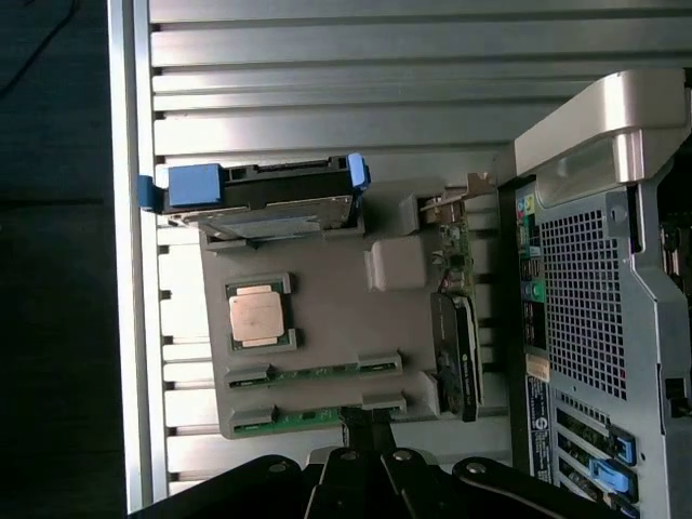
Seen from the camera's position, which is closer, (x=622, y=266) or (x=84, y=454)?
(x=622, y=266)

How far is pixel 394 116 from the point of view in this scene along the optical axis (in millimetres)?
385

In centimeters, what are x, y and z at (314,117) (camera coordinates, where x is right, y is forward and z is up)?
(-2.8, 38.2, 13.3)

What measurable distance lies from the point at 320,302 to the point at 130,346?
0.171 metres

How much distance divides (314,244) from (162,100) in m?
0.189

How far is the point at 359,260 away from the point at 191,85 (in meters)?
0.218

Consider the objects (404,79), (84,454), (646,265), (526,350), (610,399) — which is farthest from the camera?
(84,454)

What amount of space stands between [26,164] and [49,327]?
0.481 metres

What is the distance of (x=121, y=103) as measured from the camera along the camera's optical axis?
37.6 cm

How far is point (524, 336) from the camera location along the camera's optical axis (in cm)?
35.8

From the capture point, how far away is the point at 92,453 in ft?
3.922

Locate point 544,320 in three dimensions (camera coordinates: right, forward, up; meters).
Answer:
(0.153, 0.326, -0.043)

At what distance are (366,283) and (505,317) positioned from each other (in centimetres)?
12.8

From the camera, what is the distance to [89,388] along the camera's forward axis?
1.203m

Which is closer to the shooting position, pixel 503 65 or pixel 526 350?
pixel 526 350

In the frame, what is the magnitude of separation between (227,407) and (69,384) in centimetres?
110.4

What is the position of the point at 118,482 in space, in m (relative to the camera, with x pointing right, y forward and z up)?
(-0.641, 1.191, -0.618)

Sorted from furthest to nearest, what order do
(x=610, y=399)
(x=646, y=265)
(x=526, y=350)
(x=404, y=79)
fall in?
1. (x=404, y=79)
2. (x=526, y=350)
3. (x=610, y=399)
4. (x=646, y=265)

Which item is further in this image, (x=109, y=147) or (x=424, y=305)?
(x=109, y=147)

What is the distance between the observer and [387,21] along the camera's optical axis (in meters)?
0.387

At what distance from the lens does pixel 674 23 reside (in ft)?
1.277

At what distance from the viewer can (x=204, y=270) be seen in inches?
14.55

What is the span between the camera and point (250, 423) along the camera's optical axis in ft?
1.126
